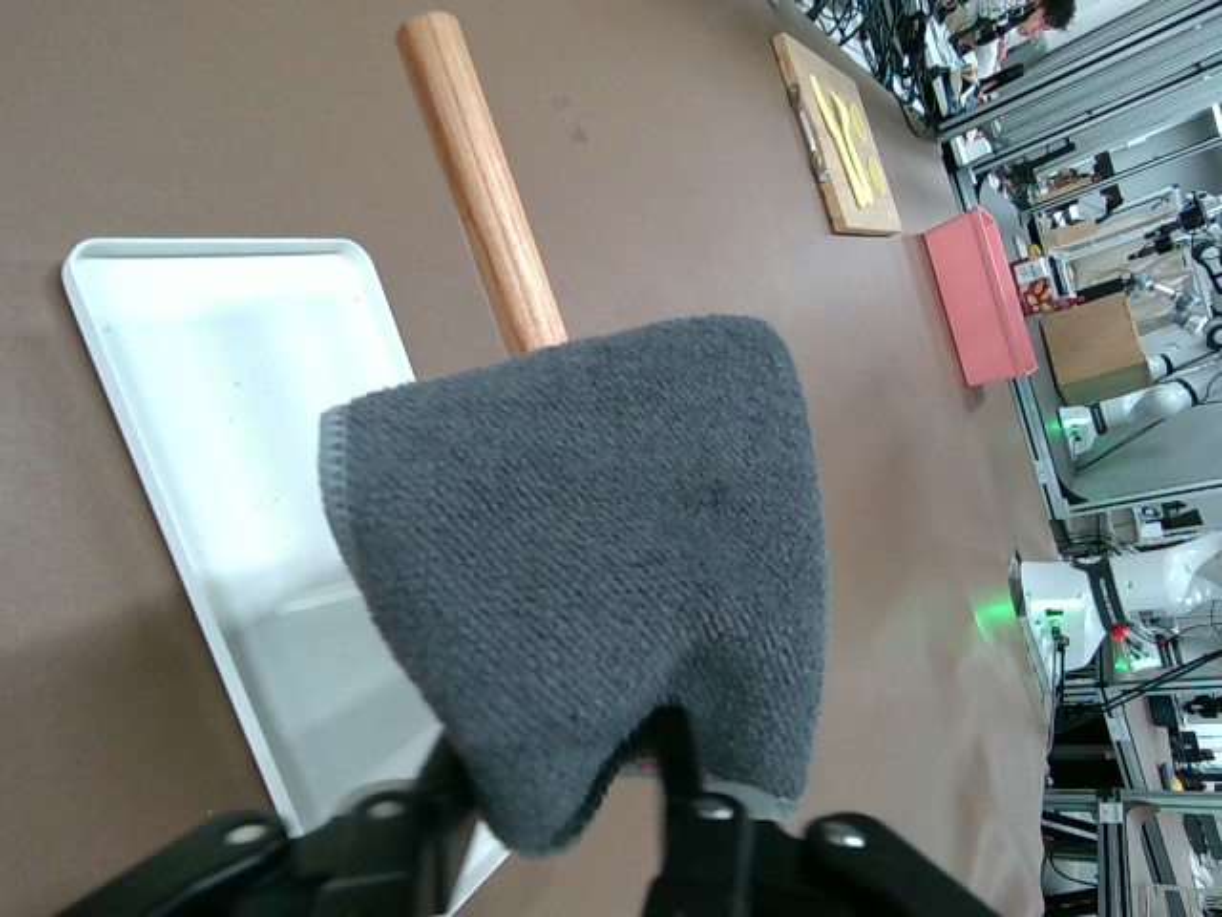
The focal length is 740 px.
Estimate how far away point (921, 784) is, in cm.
68.9
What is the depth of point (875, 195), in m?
1.029
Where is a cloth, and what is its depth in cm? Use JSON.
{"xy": [579, 530], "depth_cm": 12.7}
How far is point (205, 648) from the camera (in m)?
0.217
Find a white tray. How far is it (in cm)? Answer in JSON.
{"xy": [226, 342], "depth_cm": 24.3}
